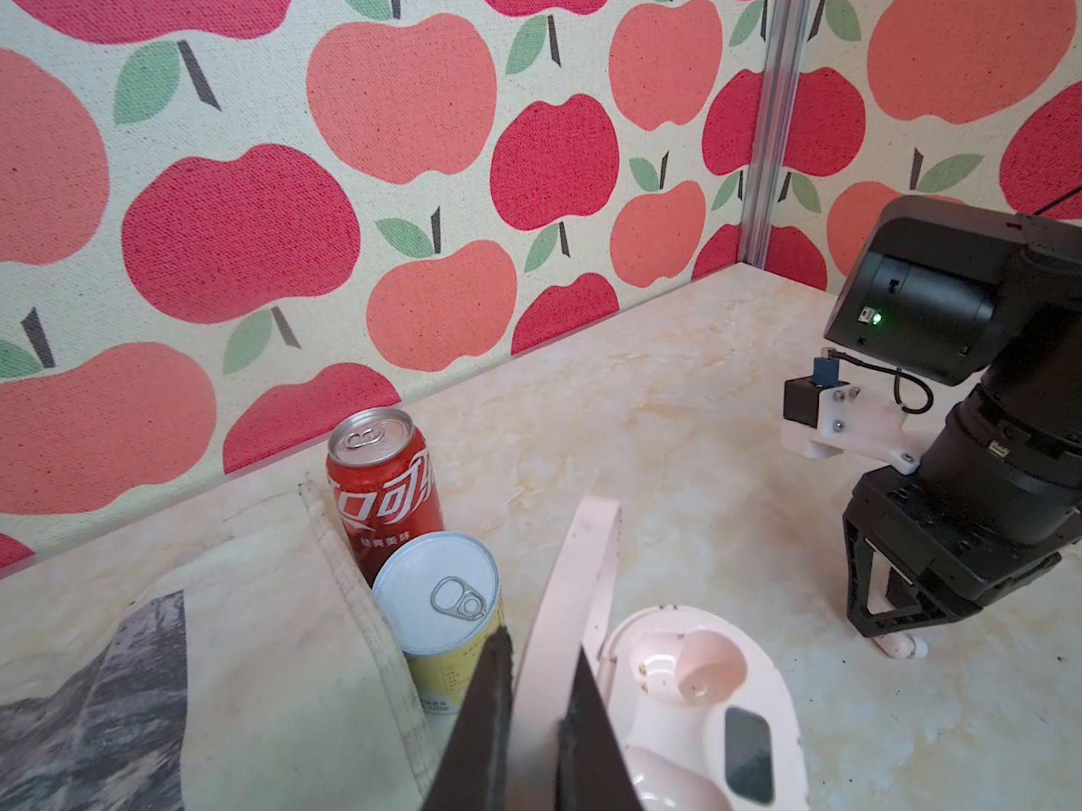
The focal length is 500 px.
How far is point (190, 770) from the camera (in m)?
0.210
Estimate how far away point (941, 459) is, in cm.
24.4
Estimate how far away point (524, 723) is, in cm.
7.3
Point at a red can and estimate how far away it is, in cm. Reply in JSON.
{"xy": [379, 461], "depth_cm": 30.3}
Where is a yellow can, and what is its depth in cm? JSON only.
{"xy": [439, 582], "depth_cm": 29.3}
